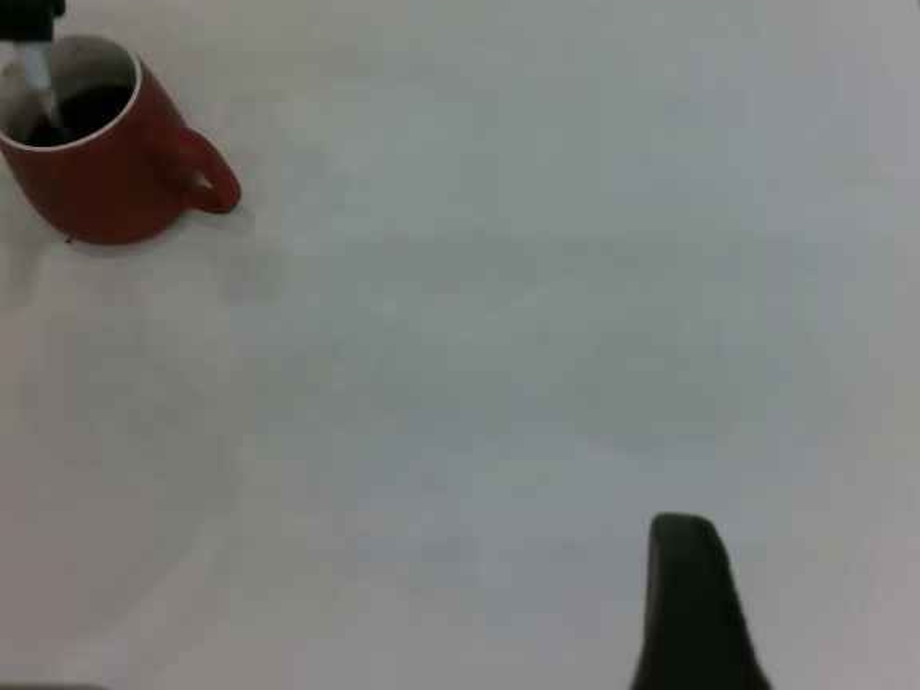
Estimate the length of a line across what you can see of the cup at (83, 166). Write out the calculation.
True size: about 9.1 cm
Endpoints: (35, 207), (168, 96)
Apparent size = sqrt((168 - 35)^2 + (207 - 96)^2) = 173 px
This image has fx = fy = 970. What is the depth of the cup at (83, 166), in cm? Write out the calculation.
Distance = focal length * true size / apparent size = 970 * 9.1 / 173 = 51.0 cm
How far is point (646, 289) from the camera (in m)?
0.538
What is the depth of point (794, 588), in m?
0.461
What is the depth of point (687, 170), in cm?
57.6
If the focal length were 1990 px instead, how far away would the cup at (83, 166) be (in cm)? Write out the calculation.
Distance = focal length * true size / apparent size = 1990 * 9.1 / 173 = 104.7 cm
